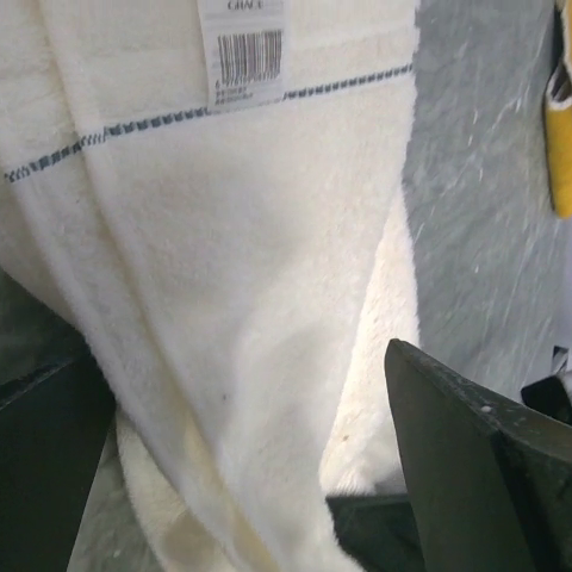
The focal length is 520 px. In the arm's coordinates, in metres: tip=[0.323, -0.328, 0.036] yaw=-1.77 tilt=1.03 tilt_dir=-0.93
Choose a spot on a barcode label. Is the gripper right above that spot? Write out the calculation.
Barcode label: pixel (247, 50)
Where the gripper would land: (228, 343)
Error right in the picture ~ 0.007 m
Error up in the picture ~ 0.084 m
Picture right, in the arm's axes = (cos(yaw), sin(yaw)) = (cos(-1.77), sin(-1.77)) = (-0.198, -0.980)
Picture up, in the arm's axes = (-sin(yaw), cos(yaw)) = (0.980, -0.198)
Move = error right * picture right + error up * picture up = 0.007 * (-0.198, -0.980) + 0.084 * (0.980, -0.198) = (0.081, -0.023) m
New position = tip + move = (0.323, -0.328) + (0.081, -0.023) = (0.404, -0.351) m
Distance to move = sqrt(0.081**2 + (-0.023)**2) = 0.084 m
Lined up (within 0.02 m)? 0.084 >= 0.02, so no
